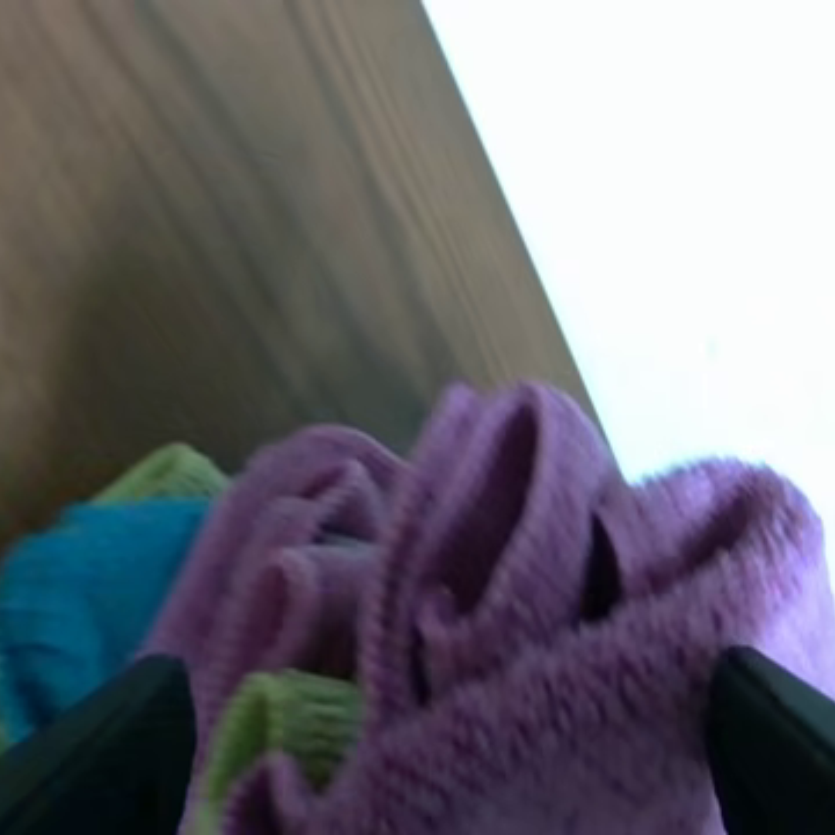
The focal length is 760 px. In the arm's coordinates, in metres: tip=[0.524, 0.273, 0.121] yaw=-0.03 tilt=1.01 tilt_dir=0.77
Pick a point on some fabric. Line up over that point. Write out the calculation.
Fabric: pixel (562, 590)
Spot straight below the gripper: (430, 685)
Offset right in the image ~ 0.010 m
Offset up in the image ~ 0.012 m
Image right, in the arm's axes = (cos(yaw), sin(yaw)) = (cos(-0.03), sin(-0.03)) = (1.000, -0.030)
Image up, in the arm's axes = (-sin(yaw), cos(yaw)) = (0.030, 1.000)
Move = offset right * image right + offset up * image up = 0.010 * (1.000, -0.030) + 0.012 * (0.030, 1.000) = (0.010, 0.012) m
New position = tip + move = (0.524, 0.273) + (0.010, 0.012) = (0.534, 0.285) m
Length of the move = sqrt(0.010**2 + 0.012**2) = 0.016 m
Lined up before moving (within 0.02 m)? 0.016 < 0.02, so yes
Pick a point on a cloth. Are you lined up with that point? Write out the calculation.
Cloth: pixel (77, 587)
Spot straight below the gripper: (430, 685)
Offset right in the image ~ -0.010 m
Offset up in the image ~ 0.011 m
Image right, in the arm's axes = (cos(yaw), sin(yaw)) = (cos(-0.03), sin(-0.03)) = (1.000, -0.030)
Image up, in the arm's axes = (-sin(yaw), cos(yaw)) = (0.030, 1.000)
Move = offset right * image right + offset up * image up = -0.010 * (1.000, -0.030) + 0.011 * (0.030, 1.000) = (-0.010, 0.011) m
New position = tip + move = (0.524, 0.273) + (-0.010, 0.011) = (0.514, 0.284) m
Length of the move = sqrt((-0.010)**2 + 0.011**2) = 0.015 m
Lined up (within 0.02 m)? 0.015 < 0.02, so yes
